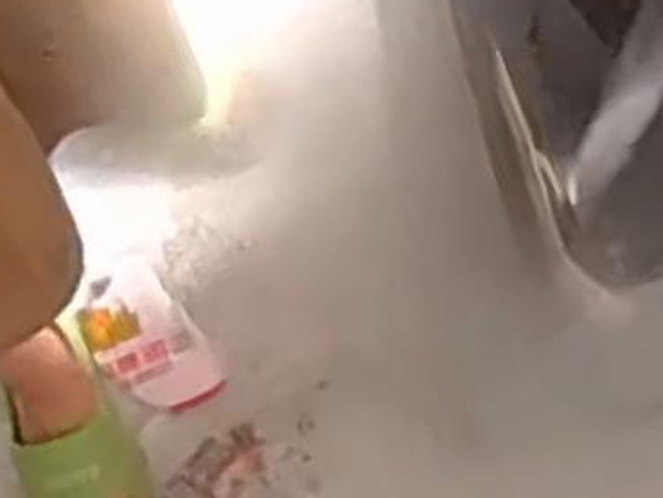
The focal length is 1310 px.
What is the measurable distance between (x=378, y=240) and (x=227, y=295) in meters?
0.17

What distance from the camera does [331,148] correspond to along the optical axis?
1368mm

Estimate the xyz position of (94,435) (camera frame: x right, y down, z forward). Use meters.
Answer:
(-0.230, 0.182, 1.305)

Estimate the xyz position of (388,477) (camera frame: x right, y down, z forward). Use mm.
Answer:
(58, 228, 1310)

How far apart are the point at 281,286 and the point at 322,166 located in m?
0.13

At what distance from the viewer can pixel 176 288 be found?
4.529 ft

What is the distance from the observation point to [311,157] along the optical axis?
1.37 metres

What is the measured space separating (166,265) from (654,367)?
51.4cm

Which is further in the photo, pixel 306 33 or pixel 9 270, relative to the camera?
pixel 306 33

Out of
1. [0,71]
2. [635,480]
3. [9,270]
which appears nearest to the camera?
[0,71]

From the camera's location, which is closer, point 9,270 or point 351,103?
point 9,270

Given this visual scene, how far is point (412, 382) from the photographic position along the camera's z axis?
1.33m

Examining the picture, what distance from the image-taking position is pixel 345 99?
4.483 feet

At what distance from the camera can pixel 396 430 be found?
1.32m

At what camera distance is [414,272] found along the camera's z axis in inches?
52.92

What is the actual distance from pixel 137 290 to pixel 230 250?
0.11 metres

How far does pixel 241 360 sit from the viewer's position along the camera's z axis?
135.8cm

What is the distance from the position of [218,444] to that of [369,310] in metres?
0.20

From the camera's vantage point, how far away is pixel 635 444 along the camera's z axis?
1293 millimetres

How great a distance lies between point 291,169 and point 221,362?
0.21 meters

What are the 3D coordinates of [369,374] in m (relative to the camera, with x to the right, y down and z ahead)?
(0.039, 0.128, 1.336)

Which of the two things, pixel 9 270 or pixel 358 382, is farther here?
pixel 358 382

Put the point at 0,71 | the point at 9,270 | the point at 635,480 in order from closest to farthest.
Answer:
the point at 0,71 → the point at 9,270 → the point at 635,480
